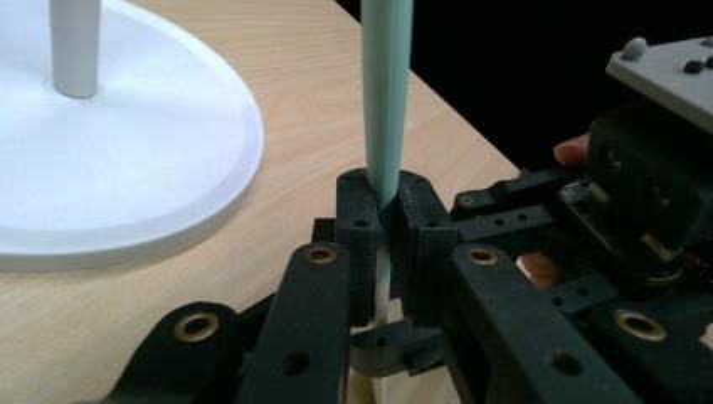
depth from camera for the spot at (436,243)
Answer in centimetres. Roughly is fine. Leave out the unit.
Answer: 8
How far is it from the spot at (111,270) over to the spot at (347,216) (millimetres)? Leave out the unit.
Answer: 131
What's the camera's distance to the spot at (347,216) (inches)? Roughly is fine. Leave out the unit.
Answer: 3
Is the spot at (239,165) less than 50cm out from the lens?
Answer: Yes
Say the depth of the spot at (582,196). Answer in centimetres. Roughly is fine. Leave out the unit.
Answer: 15
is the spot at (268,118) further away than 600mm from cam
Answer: No
